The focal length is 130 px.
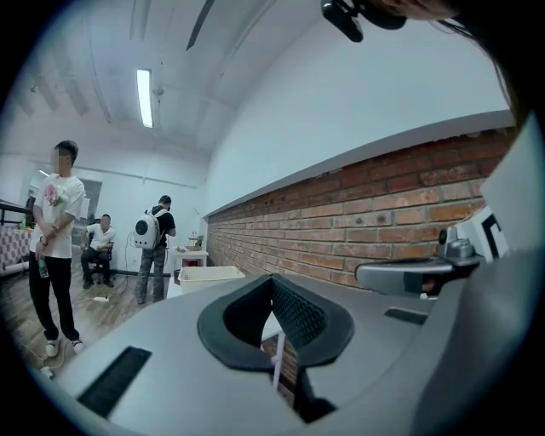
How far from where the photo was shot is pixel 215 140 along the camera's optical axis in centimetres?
256.9

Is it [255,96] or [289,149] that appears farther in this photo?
[255,96]

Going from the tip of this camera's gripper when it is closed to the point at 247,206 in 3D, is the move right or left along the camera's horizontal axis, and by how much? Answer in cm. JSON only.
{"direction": "left", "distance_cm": 24.3}

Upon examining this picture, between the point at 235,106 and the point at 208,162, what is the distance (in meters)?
1.745

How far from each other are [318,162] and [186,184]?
3.167m

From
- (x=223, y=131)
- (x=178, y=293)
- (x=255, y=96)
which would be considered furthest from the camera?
(x=223, y=131)

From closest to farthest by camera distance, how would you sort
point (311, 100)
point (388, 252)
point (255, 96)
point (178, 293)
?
point (388, 252) < point (311, 100) < point (178, 293) < point (255, 96)

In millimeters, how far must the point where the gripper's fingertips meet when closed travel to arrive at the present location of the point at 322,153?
494

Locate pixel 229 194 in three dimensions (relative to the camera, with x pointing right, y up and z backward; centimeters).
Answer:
(-43.3, 21.5, -128.6)

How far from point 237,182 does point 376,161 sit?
41.15 inches

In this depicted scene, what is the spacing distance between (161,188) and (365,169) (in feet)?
11.222

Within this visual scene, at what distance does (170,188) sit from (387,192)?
3452 mm

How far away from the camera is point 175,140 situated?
244.0 centimetres

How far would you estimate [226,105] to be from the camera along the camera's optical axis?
65.83 inches

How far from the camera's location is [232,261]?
4.513ft

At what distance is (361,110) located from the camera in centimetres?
32.3

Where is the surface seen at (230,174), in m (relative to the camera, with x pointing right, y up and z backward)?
(-0.452, 0.447, -1.351)

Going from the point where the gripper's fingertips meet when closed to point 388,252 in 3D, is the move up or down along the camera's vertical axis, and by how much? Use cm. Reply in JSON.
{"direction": "down", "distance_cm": 7.6}

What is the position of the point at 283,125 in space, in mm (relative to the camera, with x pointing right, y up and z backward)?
(77, 539, -677)

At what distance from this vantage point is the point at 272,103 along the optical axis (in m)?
0.831

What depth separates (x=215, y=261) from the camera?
6.519 ft

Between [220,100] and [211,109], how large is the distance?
0.905 feet

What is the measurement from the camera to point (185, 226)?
2606mm

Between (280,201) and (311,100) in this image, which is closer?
(311,100)

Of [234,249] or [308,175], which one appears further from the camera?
[234,249]

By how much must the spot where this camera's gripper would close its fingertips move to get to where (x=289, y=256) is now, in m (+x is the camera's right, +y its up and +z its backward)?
(0.100, -0.187, -0.606)

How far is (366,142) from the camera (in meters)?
0.320
